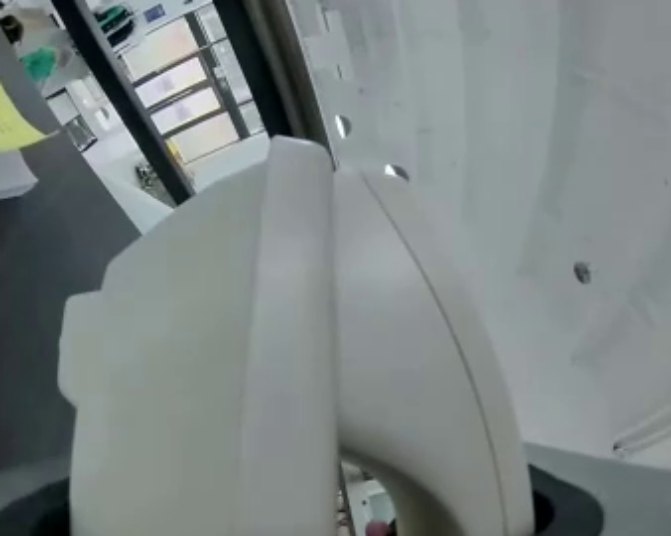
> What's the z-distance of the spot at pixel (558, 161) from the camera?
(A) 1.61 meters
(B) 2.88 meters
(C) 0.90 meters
(B) 2.88 meters
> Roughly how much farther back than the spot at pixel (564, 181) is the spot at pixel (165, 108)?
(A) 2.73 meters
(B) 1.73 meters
(A) 2.73 meters
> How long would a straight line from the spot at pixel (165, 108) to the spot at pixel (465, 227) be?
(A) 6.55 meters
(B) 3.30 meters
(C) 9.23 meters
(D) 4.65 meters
(A) 6.55 meters
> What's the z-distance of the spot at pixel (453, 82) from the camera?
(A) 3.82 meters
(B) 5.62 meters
(A) 3.82 meters
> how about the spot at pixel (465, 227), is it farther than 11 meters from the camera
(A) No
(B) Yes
(A) No
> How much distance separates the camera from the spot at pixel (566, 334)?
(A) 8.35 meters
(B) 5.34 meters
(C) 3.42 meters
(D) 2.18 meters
(C) 3.42 meters
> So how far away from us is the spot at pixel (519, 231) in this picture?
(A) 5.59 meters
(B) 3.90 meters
(B) 3.90 meters
